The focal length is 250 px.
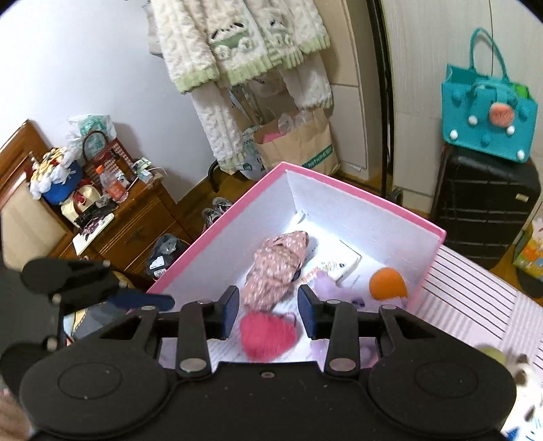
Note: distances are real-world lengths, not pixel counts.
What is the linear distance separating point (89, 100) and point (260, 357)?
1.213m

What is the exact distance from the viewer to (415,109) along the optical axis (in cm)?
67.3

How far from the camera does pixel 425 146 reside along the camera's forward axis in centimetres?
75.4

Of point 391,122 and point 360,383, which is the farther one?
point 391,122

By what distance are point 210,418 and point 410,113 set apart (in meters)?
0.948

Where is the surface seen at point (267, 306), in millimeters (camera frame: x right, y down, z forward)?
(0, 78, 272)

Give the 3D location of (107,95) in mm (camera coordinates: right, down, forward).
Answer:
(-732, -640, 855)

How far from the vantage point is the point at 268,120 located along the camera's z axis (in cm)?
122.5

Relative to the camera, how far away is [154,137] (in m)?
1.134

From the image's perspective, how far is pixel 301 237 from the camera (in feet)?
0.940

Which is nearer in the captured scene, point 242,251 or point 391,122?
point 242,251

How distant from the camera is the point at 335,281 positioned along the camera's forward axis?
10.68 inches

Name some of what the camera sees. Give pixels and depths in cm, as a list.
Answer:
- wooden dresser (136, 217): 88.8 cm
- heart (268, 334): 24.7 cm
- cloth (278, 265): 26.2 cm

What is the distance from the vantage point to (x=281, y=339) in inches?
9.62

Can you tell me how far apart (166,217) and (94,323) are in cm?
51.9

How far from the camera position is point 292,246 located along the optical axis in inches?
11.03

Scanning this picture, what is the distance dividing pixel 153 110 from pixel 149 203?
53.5 cm
